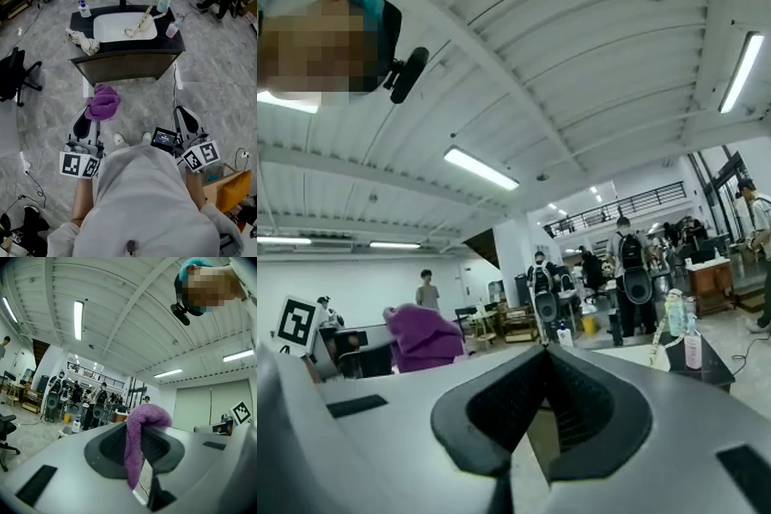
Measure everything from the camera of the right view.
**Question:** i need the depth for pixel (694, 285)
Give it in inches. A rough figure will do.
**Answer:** Around 71in.

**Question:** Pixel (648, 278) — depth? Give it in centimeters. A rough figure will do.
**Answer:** Around 180cm.

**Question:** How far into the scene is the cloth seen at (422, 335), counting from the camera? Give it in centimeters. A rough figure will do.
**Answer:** Around 22cm.

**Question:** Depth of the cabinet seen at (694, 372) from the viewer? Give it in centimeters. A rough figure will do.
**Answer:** Around 33cm.

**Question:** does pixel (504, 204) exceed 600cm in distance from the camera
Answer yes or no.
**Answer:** No.

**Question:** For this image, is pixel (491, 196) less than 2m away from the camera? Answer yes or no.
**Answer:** No.

